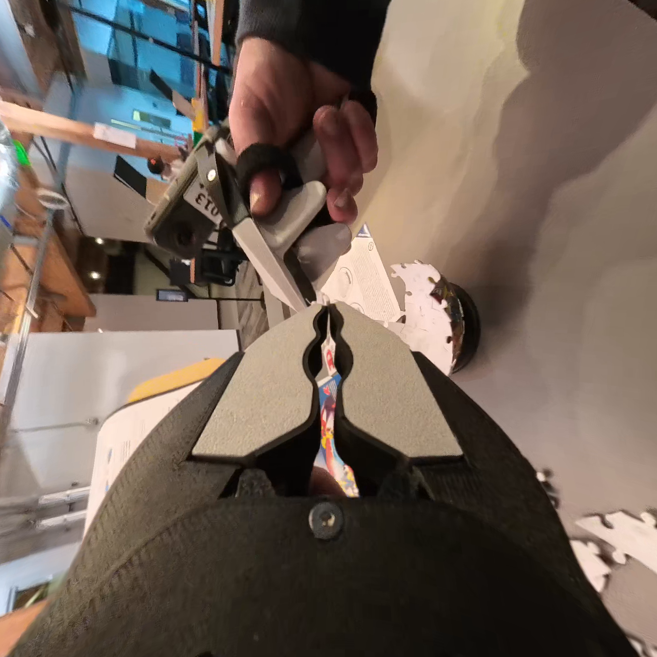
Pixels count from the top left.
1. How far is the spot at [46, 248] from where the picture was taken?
Around 4.32 metres.
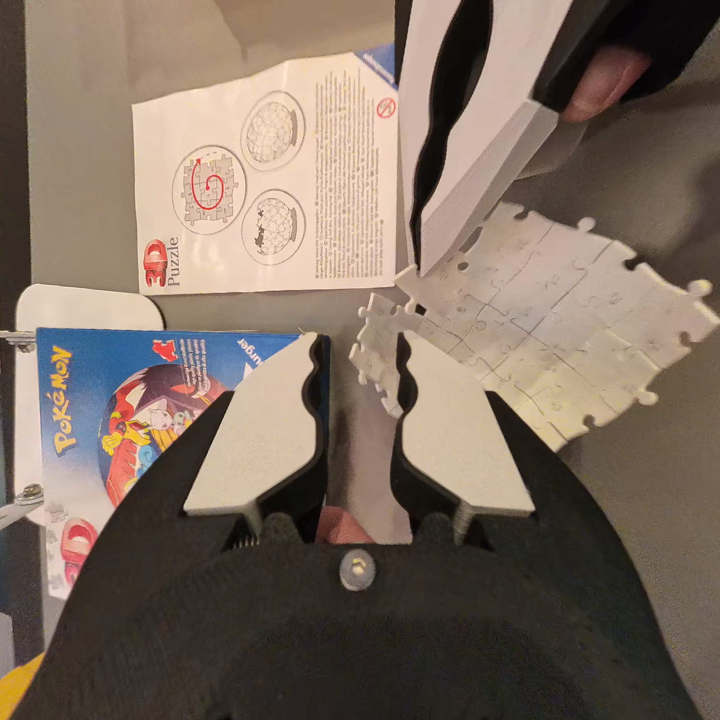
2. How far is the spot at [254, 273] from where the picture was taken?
Around 0.22 metres.
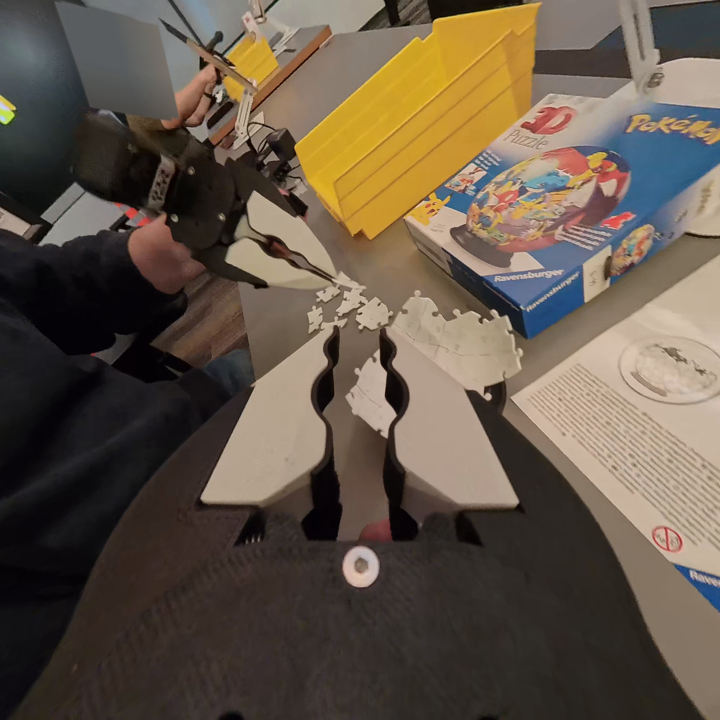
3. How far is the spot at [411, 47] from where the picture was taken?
Around 0.46 metres.
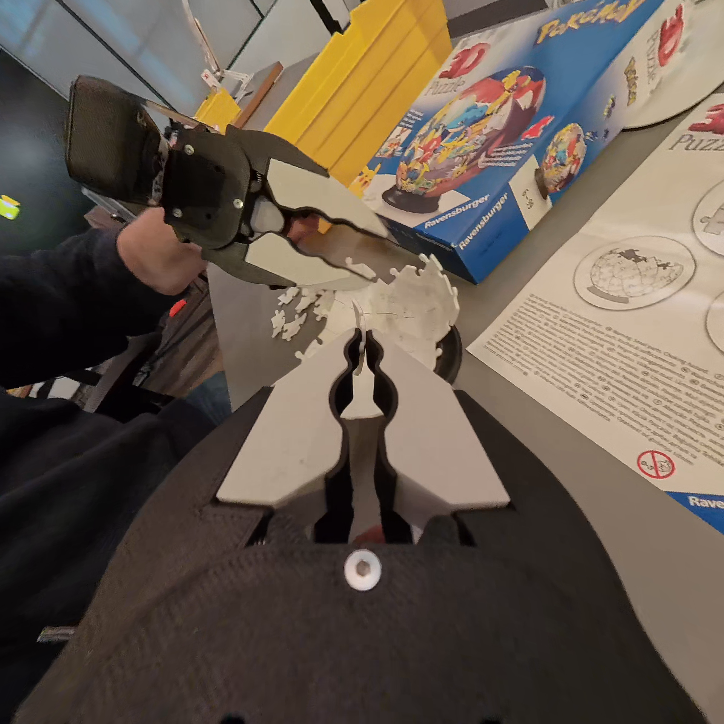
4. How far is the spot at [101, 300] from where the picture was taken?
Around 0.32 metres.
